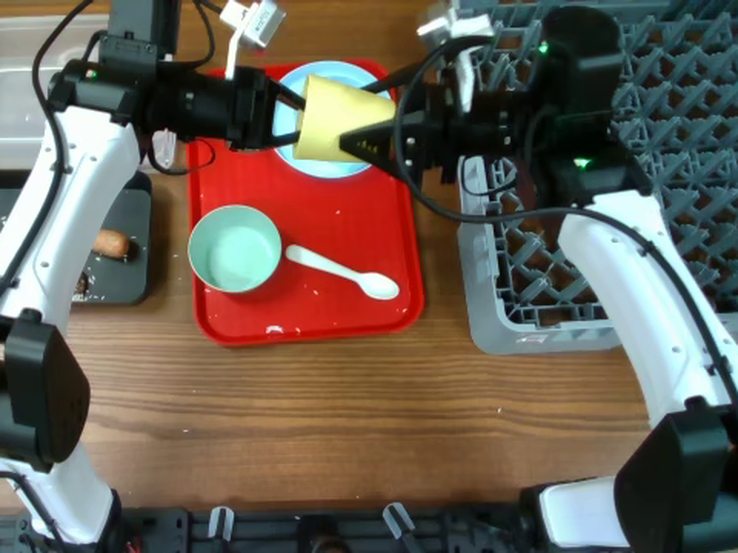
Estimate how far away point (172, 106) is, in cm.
61.9
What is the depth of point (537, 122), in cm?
58.8
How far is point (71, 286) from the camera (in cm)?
49.7
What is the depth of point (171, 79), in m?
0.618
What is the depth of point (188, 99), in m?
0.618
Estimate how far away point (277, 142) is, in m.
0.642
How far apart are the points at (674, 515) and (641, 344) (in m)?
0.110
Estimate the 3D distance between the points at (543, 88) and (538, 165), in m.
0.061
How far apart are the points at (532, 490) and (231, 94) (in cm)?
48.2
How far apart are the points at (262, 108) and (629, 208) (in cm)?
31.4
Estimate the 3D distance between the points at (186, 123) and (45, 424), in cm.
29.8
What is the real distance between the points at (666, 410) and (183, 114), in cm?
44.1
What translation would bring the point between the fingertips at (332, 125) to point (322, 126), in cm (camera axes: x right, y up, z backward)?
-1.0, -0.3, 0.6
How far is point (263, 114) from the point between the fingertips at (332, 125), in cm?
6.8
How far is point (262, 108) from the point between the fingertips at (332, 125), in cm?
7.3
